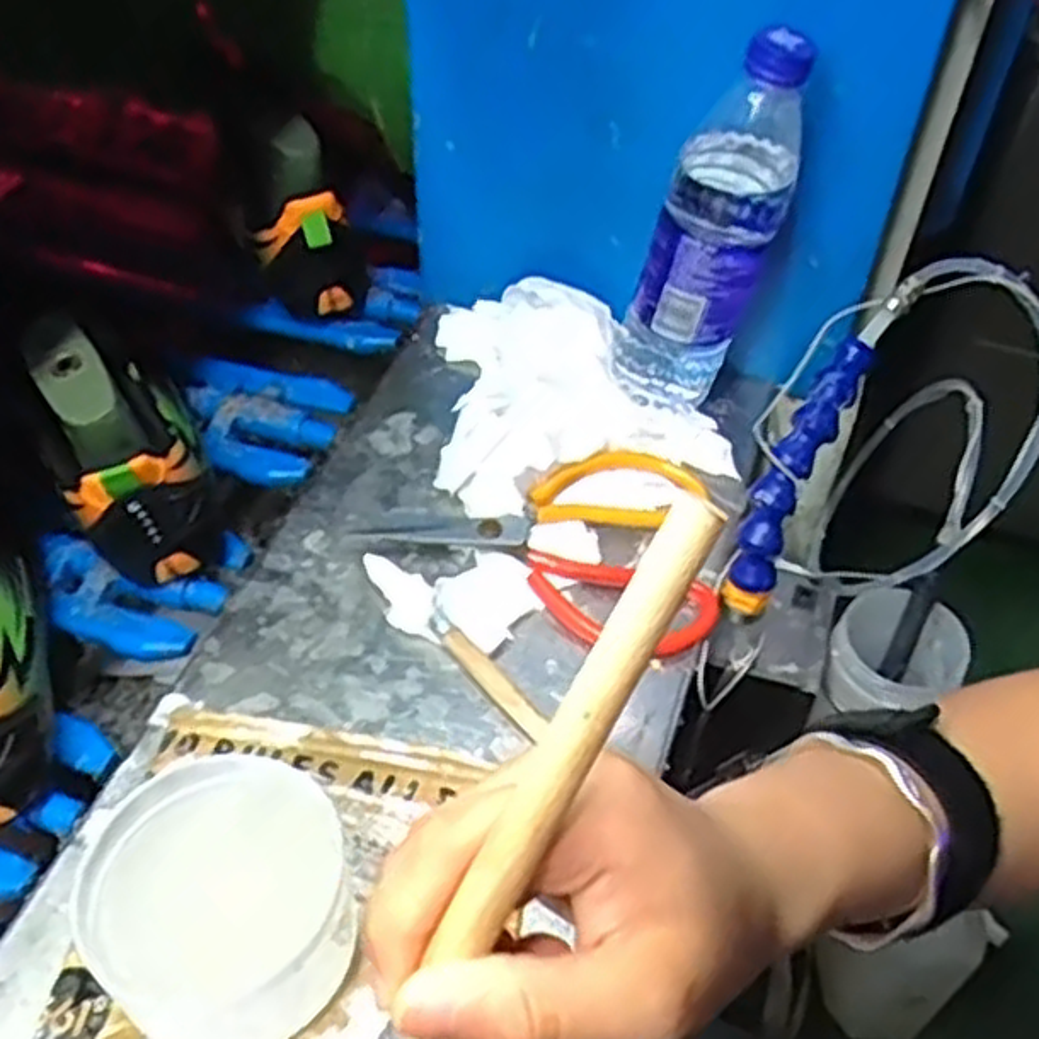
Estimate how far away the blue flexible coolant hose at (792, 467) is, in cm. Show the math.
Endpoints: (852, 337), (732, 612)
True size ≈ 15.5 cm
Apparent size = sqrt((852 - 732)^2 + (612 - 337)^2) = 300 px
Focal length ≈ 1070 px
Distance = focal length * true size / apparent size = 1070 * 15.5 / 300 = 55.3 cm
